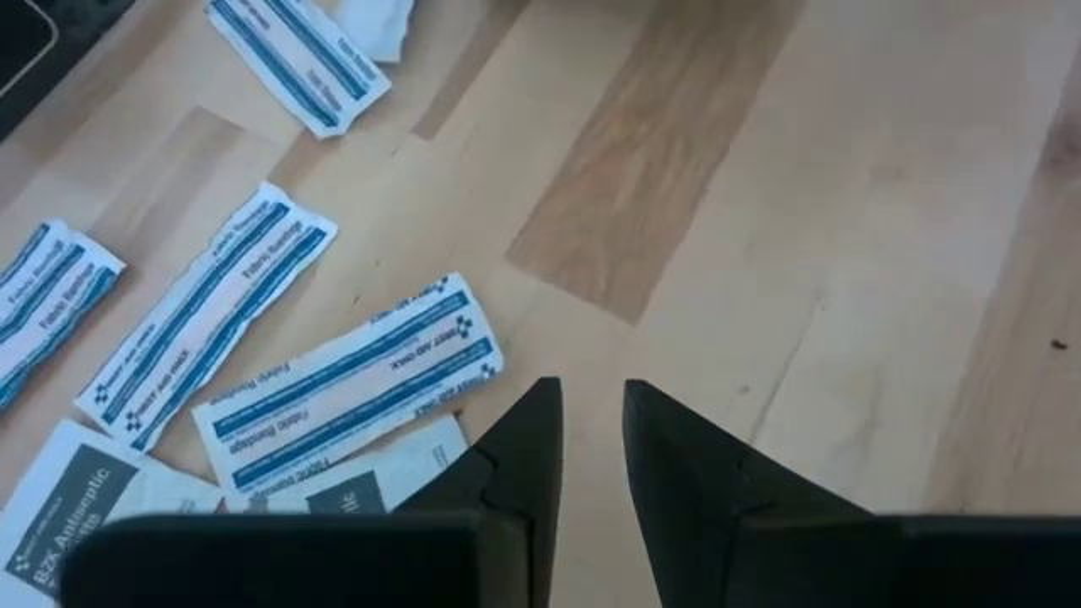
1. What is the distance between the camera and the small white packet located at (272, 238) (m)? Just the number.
0.178
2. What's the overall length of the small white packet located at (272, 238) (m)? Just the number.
0.087
